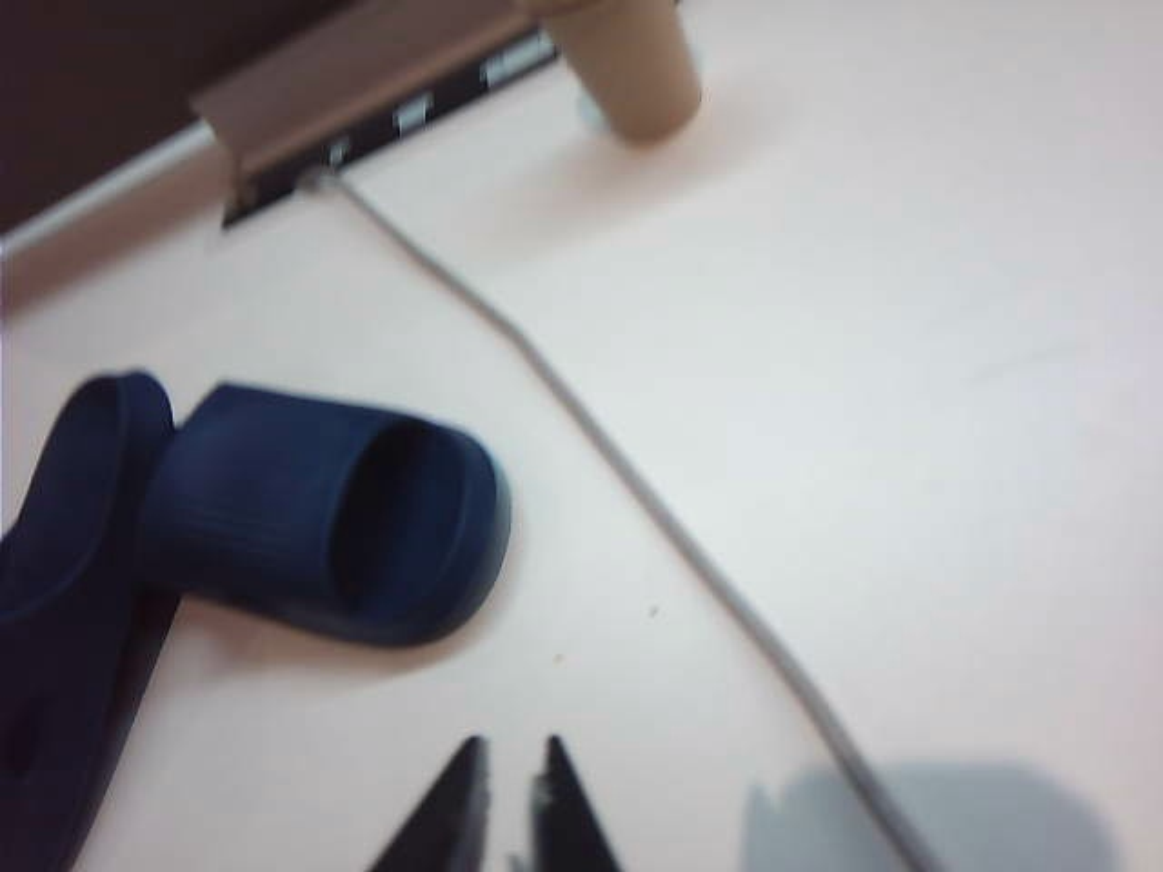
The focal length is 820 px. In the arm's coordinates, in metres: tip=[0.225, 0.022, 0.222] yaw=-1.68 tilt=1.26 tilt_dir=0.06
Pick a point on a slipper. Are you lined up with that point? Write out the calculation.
Slipper: pixel (328, 516)
Spot straight below the gripper: below the image
Error right in the image: about -0.175 m
Error up in the image: about 0.148 m
Image right, in the arm's axes = (cos(yaw), sin(yaw)) = (cos(-1.68), sin(-1.68)) = (-0.109, -0.994)
Image up, in the arm's axes = (-sin(yaw), cos(yaw)) = (0.994, -0.109)
Move = error right * image right + error up * image up = -0.175 * (-0.109, -0.994) + 0.148 * (0.994, -0.109) = (0.166, 0.158) m
New position = tip + move = (0.225, 0.022) + (0.166, 0.158) = (0.391, 0.180) m
Distance to move = sqrt(0.166^2 + 0.158^2) = 0.229 m
Lined up (within 0.02 m)? 0.229 >= 0.02, so no
